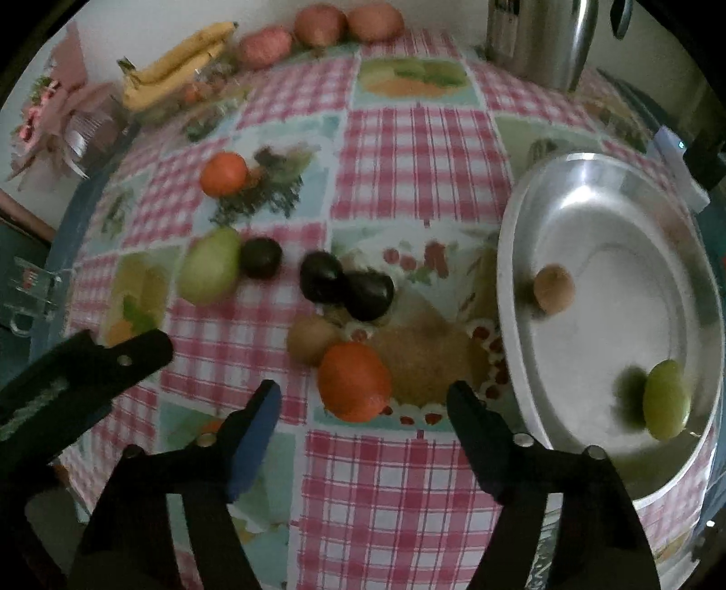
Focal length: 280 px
Prompt: Suppose the camera were aimed squarely at the green mango. Which way, left or right, should it pan to center the orange at pixel (355, 382)?
Response: right

Prompt: Reading the scene left to right like a line of text, which comes first, the green mango or the orange at pixel (355, 382)?
Response: the green mango

